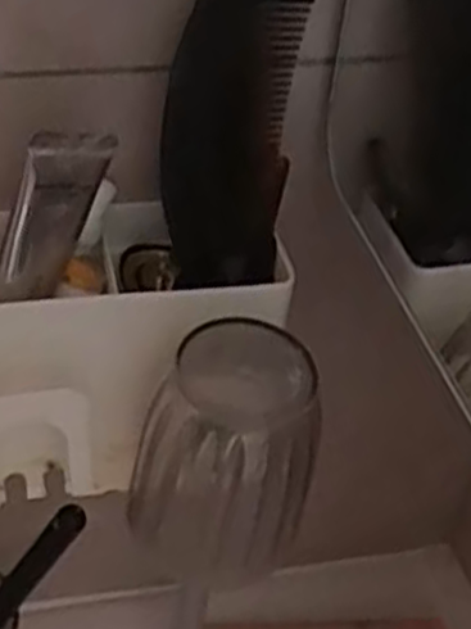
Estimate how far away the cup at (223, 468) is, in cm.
36.7
